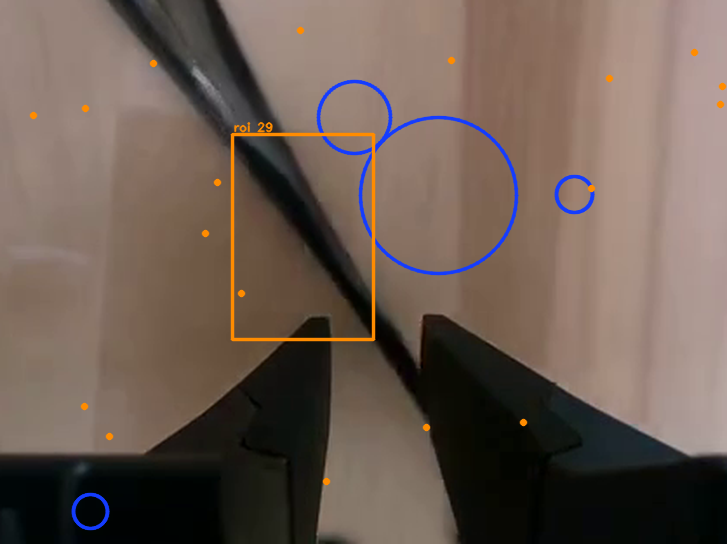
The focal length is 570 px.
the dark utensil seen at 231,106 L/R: left
